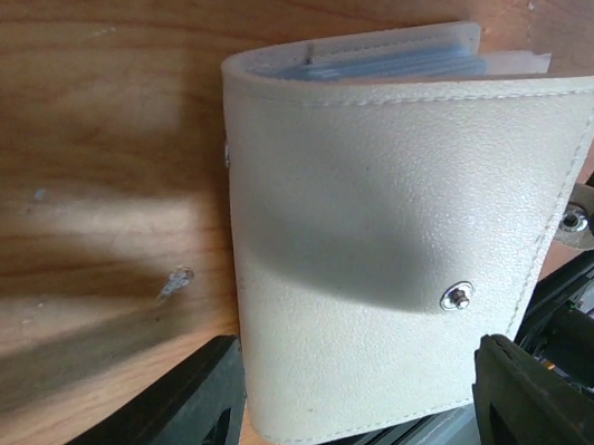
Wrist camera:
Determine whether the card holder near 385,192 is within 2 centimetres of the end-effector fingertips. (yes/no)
No.
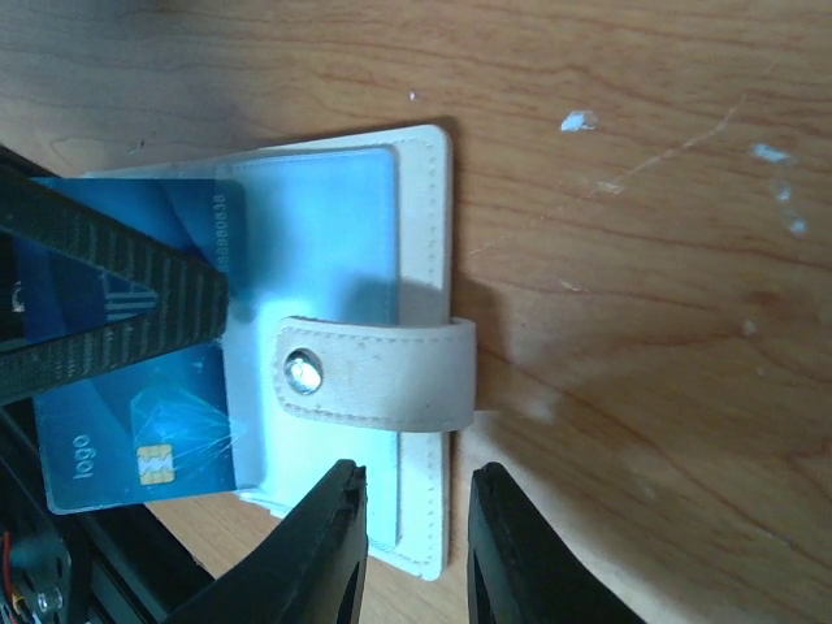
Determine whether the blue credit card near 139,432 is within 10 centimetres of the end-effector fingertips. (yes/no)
Yes.
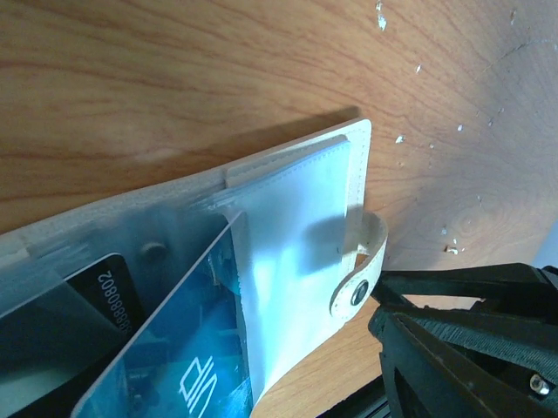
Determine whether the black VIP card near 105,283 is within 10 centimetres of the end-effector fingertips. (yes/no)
Yes.
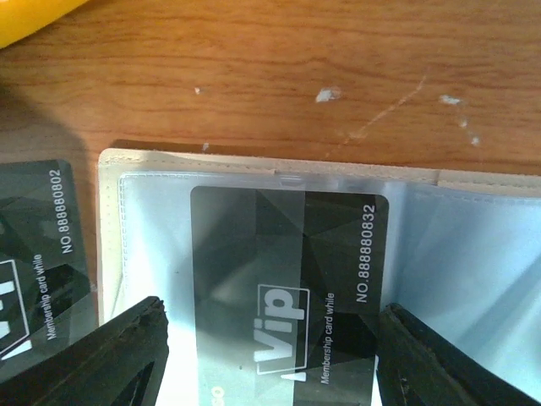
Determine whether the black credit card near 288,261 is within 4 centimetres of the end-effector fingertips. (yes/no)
Yes.
